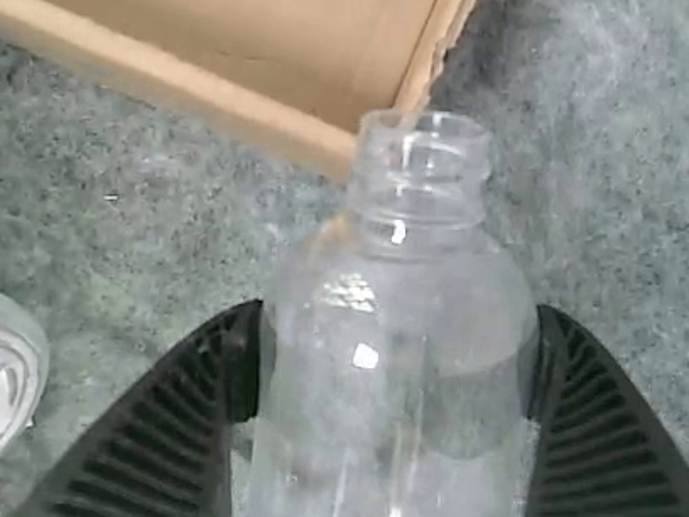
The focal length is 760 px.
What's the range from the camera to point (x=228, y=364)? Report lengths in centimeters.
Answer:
From the viewpoint of this photo, point (x=228, y=364) is 11.6 centimeters away.
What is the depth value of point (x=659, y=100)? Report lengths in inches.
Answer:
Seen from the camera, point (x=659, y=100) lies at a depth of 7.2 inches.
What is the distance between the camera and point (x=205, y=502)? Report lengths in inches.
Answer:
Point (x=205, y=502) sits 3.7 inches from the camera.
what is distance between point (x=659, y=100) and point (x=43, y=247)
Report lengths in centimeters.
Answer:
The segment joining point (x=659, y=100) and point (x=43, y=247) has a length of 15.2 centimeters.
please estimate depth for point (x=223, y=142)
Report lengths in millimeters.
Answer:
Point (x=223, y=142) has a depth from the camera of 183 millimeters.
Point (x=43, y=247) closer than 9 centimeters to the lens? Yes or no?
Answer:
No
